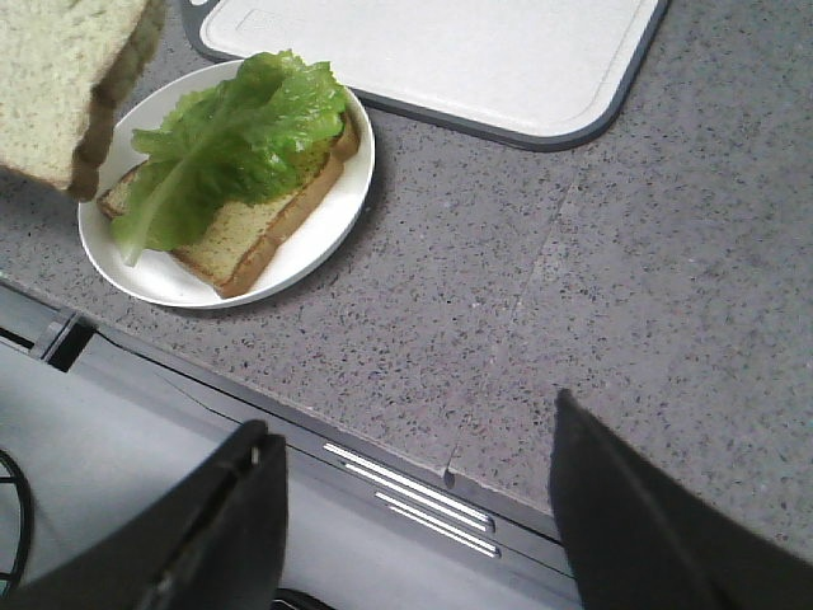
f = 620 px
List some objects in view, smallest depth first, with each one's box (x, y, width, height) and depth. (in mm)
green lettuce leaf: [112, 51, 235, 215]; 349 mm
white plate: [79, 60, 296, 249]; 368 mm
white cutting board: [199, 0, 468, 149]; 396 mm

